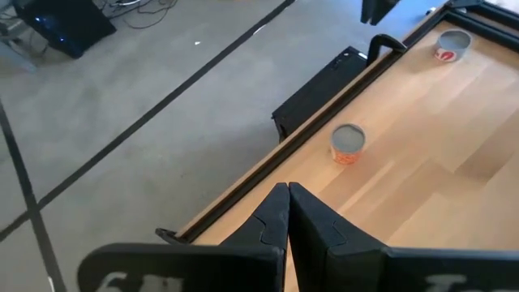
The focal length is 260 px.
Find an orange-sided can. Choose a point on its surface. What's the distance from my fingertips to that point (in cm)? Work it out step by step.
Where the fingertips would meet: at (286, 194), depth ≈ 11.0 cm
Orange-sided can: at (349, 136), depth ≈ 50.3 cm
Forward = object depth − fingertip depth = 50.3 − 11.0 = 39.3 cm
Right of the fingertips ≈ 15.7 cm
Down from the fingertips ≈ -4.2 cm
Straight-line distance = √(forward² + right² + down²) = √(39.3² + 15.7² + (-4.2)²) = 42.5 cm
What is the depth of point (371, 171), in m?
0.52
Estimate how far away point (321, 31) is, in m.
1.84
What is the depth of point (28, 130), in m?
2.07
